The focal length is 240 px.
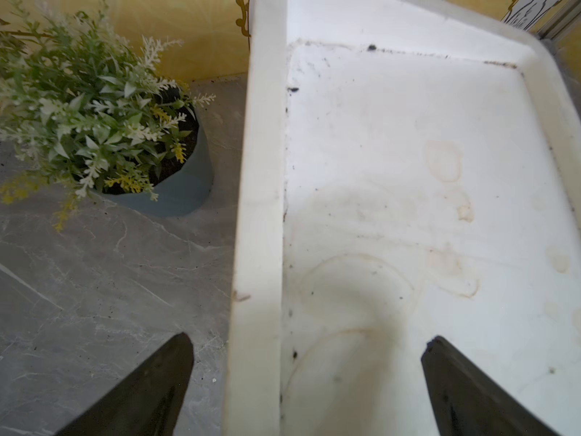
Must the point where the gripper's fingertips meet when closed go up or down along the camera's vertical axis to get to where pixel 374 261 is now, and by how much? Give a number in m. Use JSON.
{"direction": "up", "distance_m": 0.030}

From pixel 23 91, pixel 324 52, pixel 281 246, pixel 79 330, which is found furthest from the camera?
pixel 79 330

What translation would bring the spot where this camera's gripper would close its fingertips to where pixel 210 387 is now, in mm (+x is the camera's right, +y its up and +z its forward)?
(-100, -141, 204)

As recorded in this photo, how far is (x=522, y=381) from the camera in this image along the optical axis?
0.335 feet

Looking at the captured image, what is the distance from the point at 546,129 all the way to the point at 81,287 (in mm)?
474

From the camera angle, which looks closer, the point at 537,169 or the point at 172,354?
the point at 172,354

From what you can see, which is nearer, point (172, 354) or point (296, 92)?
point (172, 354)

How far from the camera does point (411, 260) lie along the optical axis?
11.0 centimetres

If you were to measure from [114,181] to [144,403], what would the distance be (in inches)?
7.60

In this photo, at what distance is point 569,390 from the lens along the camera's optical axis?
0.10m

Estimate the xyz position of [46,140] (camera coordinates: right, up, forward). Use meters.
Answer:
(-0.173, 0.052, 0.182)

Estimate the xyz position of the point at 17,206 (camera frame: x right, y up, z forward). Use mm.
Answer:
(-353, 15, 338)

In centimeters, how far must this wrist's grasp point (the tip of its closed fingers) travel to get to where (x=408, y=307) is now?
4.8

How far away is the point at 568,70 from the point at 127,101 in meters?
0.85

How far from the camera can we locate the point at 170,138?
22.6 cm

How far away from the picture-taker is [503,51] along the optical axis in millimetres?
150

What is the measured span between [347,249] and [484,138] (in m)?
0.11

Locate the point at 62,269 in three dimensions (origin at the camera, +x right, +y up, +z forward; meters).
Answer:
(-0.283, -0.060, 0.322)

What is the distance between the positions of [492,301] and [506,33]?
0.515ft

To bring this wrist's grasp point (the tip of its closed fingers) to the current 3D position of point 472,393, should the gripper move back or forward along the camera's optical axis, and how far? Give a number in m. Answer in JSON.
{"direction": "back", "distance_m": 0.029}

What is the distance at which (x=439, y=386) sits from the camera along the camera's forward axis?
82 mm

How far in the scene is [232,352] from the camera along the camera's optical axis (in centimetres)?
7.1

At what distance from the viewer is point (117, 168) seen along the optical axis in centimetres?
20.8

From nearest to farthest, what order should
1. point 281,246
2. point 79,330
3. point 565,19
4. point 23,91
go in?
point 281,246
point 23,91
point 79,330
point 565,19

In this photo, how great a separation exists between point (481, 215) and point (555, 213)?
0.05 meters

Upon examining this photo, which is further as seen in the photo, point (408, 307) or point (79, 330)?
point (79, 330)

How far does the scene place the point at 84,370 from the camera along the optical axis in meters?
0.30
